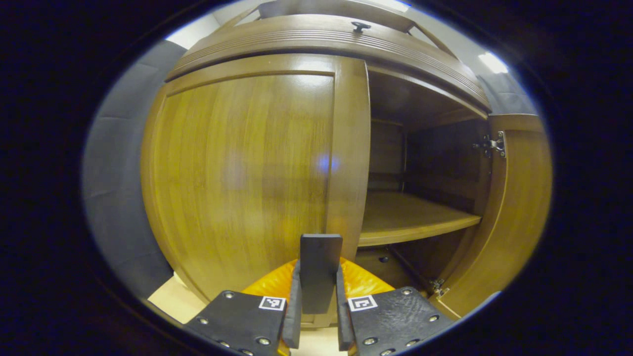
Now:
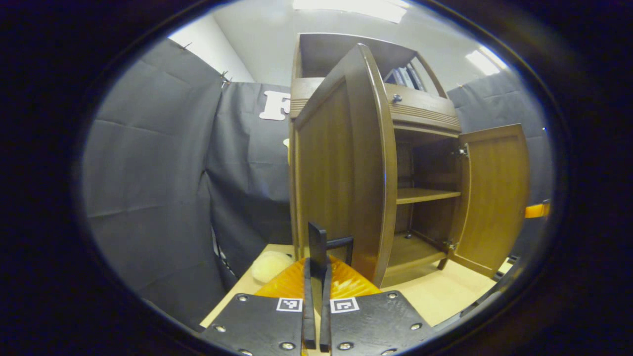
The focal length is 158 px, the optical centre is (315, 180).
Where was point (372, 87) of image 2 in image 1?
moved
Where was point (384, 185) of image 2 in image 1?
moved
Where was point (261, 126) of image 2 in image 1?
hidden
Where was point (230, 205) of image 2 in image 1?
hidden
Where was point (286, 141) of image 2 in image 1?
hidden
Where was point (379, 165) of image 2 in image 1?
moved
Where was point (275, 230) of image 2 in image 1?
hidden
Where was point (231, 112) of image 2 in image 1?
hidden
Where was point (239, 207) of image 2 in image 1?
hidden
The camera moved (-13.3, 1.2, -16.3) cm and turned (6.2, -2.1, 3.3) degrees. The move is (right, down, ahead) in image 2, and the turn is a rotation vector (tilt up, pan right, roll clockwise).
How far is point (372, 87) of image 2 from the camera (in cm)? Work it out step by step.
Same point in image 1: it moved, so can't triangulate
Depth ≈ 11.3 cm
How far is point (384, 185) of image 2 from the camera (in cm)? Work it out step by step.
Same point in image 1: it moved, so can't triangulate
Depth ≈ 11.7 cm
